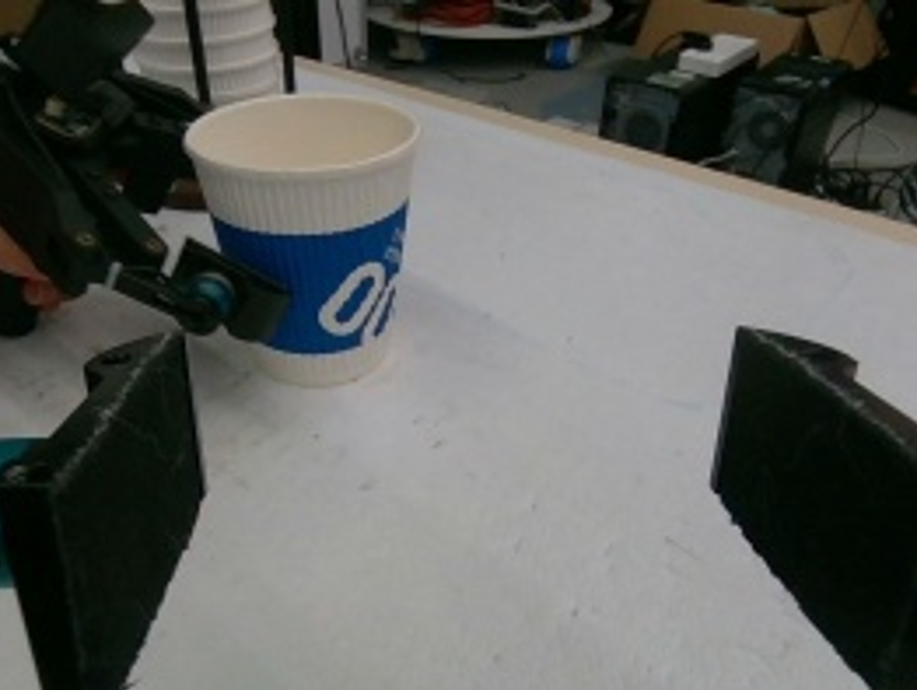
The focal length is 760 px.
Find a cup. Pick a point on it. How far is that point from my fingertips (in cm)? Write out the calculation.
Where the fingertips would meet: at (459, 463), depth ≈ 11.2 cm
Cup: at (299, 201), depth ≈ 24.2 cm
Ahead = object depth - fingertip depth = 24.2 - 11.2 = 13.0 cm
Right of the fingertips ≈ -4.0 cm
Down from the fingertips ≈ -7.6 cm
Straight-line distance = sqrt(ahead^2 + right^2 + down^2) = sqrt(13.0^2 + (-4.0)^2 + (-7.6)^2) = 15.6 cm
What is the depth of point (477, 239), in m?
0.394
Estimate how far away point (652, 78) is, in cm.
150.0
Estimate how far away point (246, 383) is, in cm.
30.3
